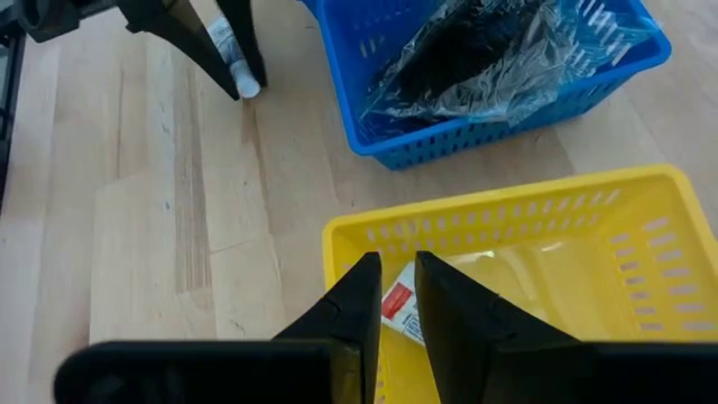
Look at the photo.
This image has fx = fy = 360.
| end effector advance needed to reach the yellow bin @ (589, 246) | 0.08 m |
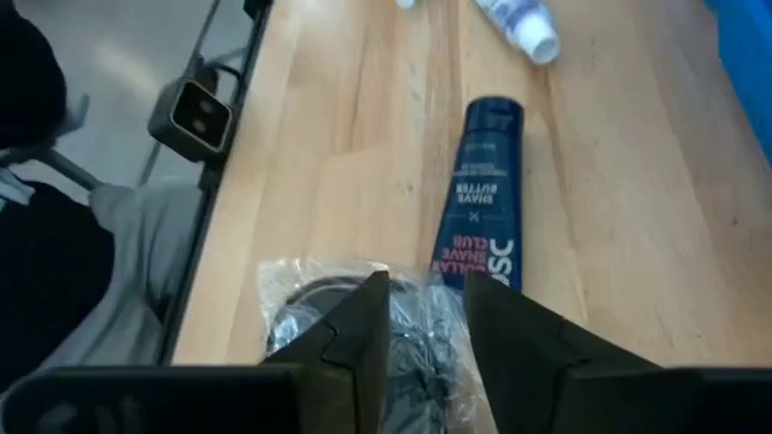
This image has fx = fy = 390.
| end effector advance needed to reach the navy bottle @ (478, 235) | 0.06 m |
